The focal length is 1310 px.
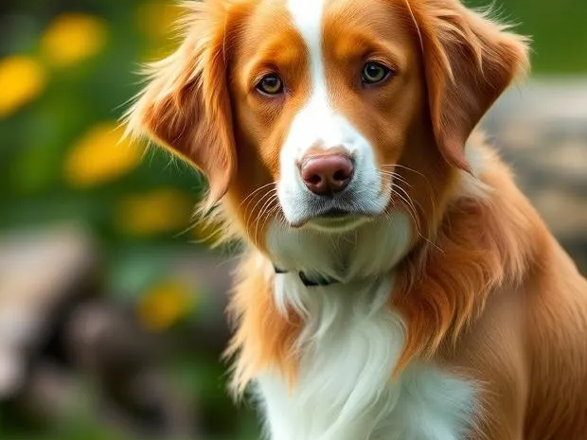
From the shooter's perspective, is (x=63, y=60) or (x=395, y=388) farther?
(x=63, y=60)

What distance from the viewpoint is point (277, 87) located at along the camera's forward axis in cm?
299

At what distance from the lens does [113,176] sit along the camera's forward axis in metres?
7.33

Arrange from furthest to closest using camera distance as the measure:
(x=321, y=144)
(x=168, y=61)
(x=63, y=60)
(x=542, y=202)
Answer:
1. (x=63, y=60)
2. (x=542, y=202)
3. (x=168, y=61)
4. (x=321, y=144)

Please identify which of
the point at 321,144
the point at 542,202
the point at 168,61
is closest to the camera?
the point at 321,144

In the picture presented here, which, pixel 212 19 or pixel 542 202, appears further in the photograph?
pixel 542 202

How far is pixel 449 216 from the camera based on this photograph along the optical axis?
3.11 m

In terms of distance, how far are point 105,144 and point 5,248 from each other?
114 centimetres

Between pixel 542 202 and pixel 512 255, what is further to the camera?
pixel 542 202

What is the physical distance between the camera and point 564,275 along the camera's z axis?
3118 millimetres

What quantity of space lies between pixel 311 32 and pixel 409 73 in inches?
9.9

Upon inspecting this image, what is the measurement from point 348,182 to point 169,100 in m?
0.62

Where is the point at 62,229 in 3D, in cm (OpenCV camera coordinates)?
(-133, 6, 759)

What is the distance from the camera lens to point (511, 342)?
2.95m

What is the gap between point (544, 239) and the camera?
10.3 ft

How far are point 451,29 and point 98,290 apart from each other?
4.77 metres

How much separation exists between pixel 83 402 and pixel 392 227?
420cm

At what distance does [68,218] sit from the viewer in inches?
301

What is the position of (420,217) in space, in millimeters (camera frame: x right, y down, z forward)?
(294, -7, 3021)

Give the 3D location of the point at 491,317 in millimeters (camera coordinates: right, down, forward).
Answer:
(448, 220, 2941)

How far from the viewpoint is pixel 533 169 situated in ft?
20.3

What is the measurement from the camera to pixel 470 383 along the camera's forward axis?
289cm

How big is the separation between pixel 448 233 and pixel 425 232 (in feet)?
0.27
